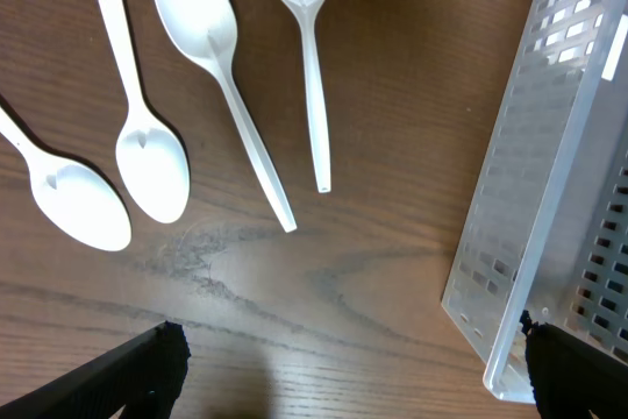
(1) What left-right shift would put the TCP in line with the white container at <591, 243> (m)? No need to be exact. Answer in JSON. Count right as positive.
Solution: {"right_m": 0.18}
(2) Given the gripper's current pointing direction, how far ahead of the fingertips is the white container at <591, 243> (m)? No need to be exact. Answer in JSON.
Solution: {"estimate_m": 0.18}
